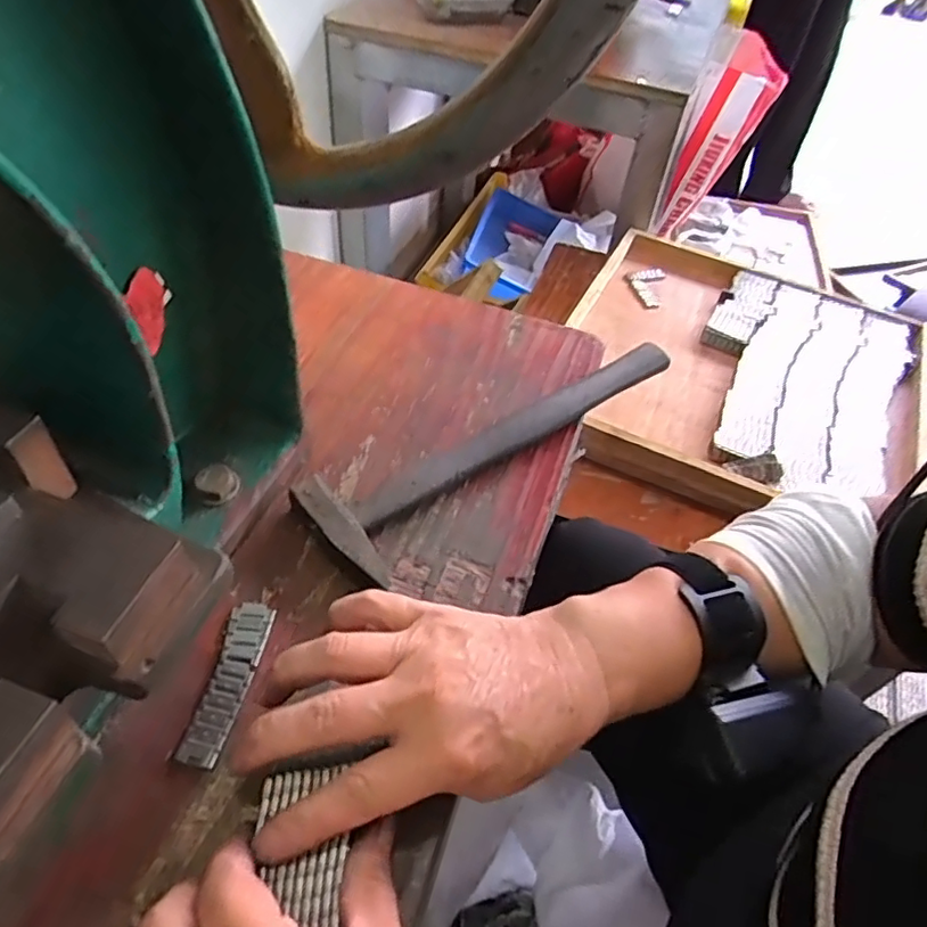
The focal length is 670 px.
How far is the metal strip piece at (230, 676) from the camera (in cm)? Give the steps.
Edge pixels: (258, 602), (192, 768)
Physical size across the line of sight ≈ 8.2 cm
Size in the image = √((258 - 192)² + (768 - 602)²) = 179 px
Depth = focal length · physical size / size in the image = 670 · 8.2 / 179 = 30.7 cm
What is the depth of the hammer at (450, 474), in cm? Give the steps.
Edge pixels: (297, 508), (670, 360)
Physical size across the line of sight ≈ 24.7 cm
Size in the image = √((670 - 297)² + (508 - 360)²) = 401 px
Depth = focal length · physical size / size in the image = 670 · 24.7 / 401 = 41.3 cm
